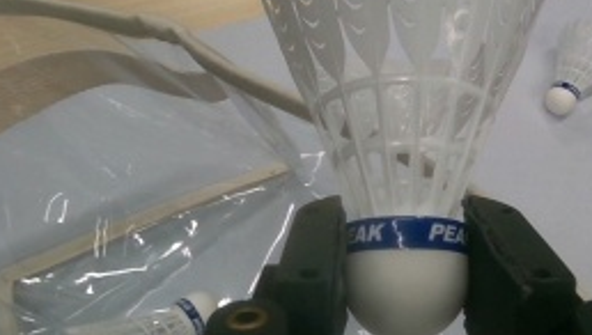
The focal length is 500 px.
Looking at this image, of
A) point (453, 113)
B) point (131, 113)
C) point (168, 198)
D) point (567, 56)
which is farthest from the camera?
point (567, 56)

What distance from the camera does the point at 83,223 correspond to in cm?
34.2

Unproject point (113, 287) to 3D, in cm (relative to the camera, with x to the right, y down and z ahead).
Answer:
(-11.5, 7.7, 32.8)

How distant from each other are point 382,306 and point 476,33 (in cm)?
5.1

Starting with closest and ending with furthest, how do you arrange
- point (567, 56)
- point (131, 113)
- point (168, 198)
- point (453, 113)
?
1. point (453, 113)
2. point (168, 198)
3. point (131, 113)
4. point (567, 56)

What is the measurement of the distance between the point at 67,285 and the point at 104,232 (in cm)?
3.9

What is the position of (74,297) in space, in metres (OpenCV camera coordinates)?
(-0.137, 0.082, 0.323)

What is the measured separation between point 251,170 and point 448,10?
0.29 meters

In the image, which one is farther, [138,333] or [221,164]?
[221,164]

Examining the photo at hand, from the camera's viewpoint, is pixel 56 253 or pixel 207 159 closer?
pixel 56 253

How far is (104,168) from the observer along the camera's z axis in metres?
0.36

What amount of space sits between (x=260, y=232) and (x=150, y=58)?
16.3cm

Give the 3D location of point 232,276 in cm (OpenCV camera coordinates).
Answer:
(-4.1, 7.3, 33.6)

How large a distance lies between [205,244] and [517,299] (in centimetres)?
29.2

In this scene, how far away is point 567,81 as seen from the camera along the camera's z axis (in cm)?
41.4

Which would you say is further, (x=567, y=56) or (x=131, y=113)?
(x=567, y=56)

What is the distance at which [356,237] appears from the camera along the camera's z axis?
0.09 metres

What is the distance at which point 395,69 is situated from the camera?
0.09 metres

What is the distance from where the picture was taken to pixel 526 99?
17.01 inches

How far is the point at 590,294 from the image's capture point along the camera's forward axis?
35.4cm

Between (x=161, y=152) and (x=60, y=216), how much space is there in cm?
7.7

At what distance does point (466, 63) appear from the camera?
86 millimetres

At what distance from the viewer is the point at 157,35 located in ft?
0.60
